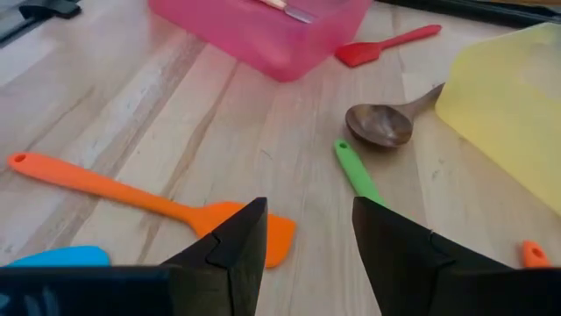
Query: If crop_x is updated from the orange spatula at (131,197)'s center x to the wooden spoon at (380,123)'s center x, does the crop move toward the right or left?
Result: Right.
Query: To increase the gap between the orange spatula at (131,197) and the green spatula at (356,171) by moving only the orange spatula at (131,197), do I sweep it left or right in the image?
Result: Left.
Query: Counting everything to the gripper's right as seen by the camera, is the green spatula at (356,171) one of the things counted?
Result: Yes.
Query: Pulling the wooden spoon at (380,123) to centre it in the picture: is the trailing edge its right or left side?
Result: Right.
